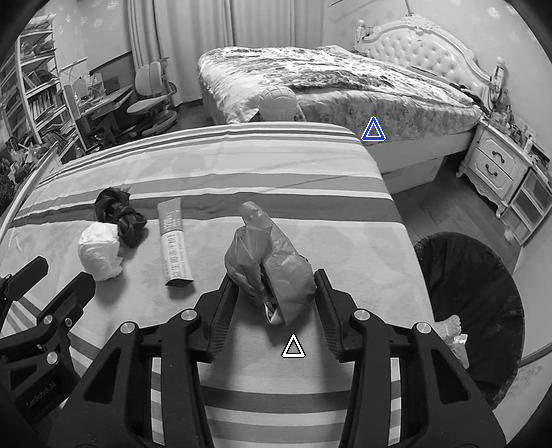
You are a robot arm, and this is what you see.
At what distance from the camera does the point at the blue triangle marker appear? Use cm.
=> 63.0 cm or so.
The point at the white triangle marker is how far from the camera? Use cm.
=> Its depth is about 10.5 cm.
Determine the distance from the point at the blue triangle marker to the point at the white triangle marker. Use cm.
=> 73.3 cm
